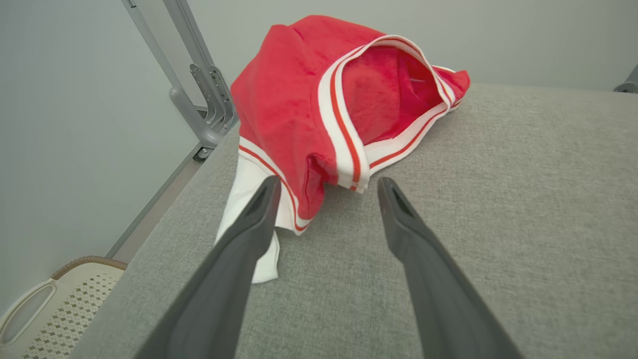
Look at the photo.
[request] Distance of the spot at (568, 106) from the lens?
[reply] 0.224 metres
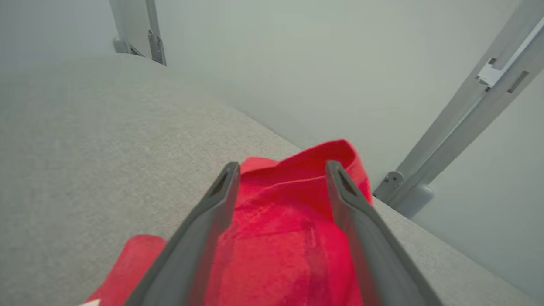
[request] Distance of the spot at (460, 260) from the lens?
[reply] 0.226 metres
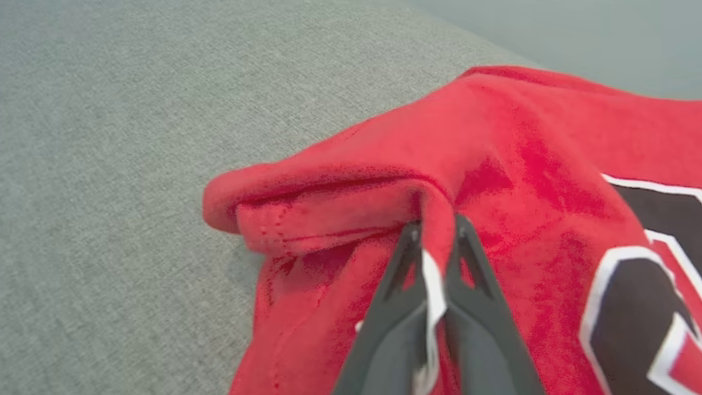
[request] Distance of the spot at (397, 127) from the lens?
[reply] 0.115 metres
